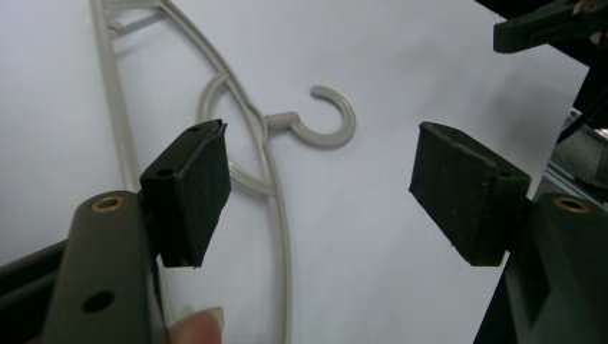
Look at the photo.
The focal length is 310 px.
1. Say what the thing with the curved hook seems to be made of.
It seems to be made of plastic.
2. From this vantage point, how far off is the surface at [238, 154]?
About 24.1 centimeters
3. What is the distance between the camera and the white table @ [430, 65]?
About 34.0 centimeters
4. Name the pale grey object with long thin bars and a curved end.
A clothes hanger
5. Work out how far the surface at [383, 132] is from the camera's viewpoint.
About 28.1 centimeters
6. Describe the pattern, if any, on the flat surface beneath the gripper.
The surface is plain, with no obvious pattern.
7. Which is closest to the camera between the surface at [475, 126] and the surface at [177, 102]?
The surface at [177, 102]
